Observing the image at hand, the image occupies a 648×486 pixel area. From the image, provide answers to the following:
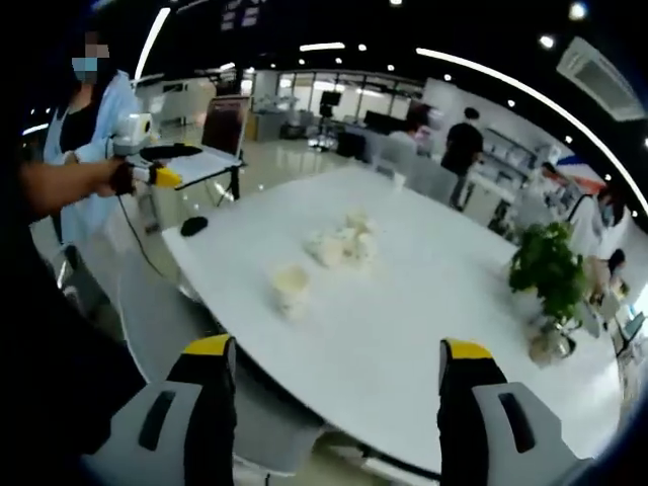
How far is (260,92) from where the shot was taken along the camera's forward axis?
4.870 metres

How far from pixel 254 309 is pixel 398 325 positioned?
0.315m

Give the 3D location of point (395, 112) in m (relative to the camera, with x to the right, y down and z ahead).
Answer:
(1.606, -3.549, 4.787)

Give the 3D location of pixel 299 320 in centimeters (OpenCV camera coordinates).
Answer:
(-7.4, 15.4, 41.6)

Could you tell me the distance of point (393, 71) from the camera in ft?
13.429

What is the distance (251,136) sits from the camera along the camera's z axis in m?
4.585

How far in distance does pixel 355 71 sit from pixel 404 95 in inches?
62.83

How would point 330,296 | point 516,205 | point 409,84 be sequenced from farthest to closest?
1. point 409,84
2. point 516,205
3. point 330,296

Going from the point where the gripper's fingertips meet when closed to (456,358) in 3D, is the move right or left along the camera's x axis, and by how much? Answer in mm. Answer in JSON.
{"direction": "right", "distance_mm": 47}

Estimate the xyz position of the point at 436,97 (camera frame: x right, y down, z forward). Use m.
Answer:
(2.373, -3.457, 3.715)

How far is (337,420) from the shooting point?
0.263 metres

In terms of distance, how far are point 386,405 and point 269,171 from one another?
3.607 m

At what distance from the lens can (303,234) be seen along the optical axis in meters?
0.654

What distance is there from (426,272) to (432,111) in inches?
115.33

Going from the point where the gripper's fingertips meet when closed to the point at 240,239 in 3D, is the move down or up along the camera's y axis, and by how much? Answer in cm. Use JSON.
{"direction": "up", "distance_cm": 7.3}

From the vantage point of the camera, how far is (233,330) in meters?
0.362

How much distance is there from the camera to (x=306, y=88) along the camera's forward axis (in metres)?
5.042

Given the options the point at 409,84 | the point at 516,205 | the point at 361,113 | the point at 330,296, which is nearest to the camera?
the point at 330,296

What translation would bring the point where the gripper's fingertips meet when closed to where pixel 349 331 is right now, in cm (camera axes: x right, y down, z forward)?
(1.8, 12.1, 28.6)

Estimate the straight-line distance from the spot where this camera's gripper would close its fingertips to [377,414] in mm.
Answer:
284

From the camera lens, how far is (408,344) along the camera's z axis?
1.325ft

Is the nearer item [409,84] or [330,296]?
[330,296]

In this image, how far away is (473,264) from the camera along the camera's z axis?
2.275 ft

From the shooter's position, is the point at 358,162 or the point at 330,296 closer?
the point at 330,296

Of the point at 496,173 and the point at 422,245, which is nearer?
the point at 422,245

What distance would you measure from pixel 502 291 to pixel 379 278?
1.655ft

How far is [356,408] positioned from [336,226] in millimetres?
557
